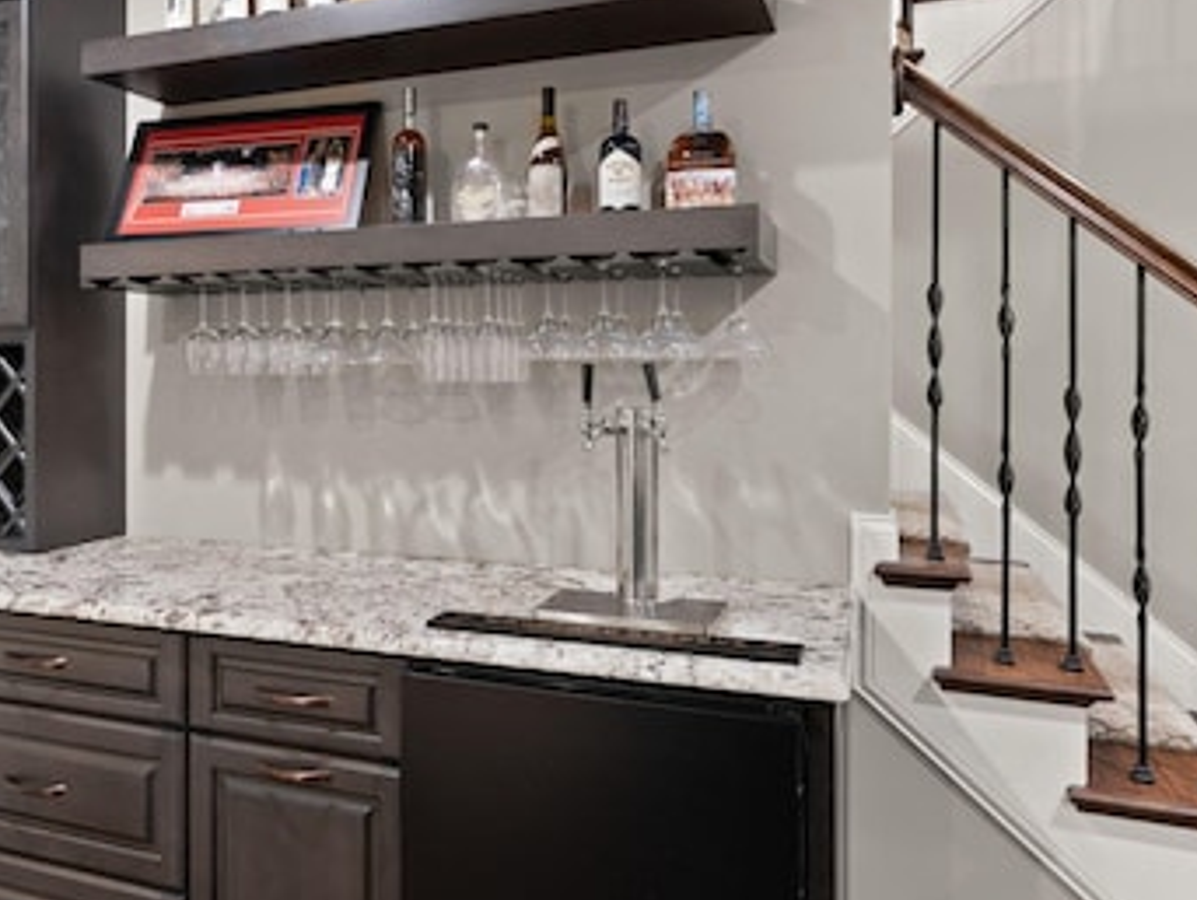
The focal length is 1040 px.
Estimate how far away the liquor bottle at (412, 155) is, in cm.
235.4
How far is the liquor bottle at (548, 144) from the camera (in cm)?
221.9
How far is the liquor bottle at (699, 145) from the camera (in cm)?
208.0
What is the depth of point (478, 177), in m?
2.24
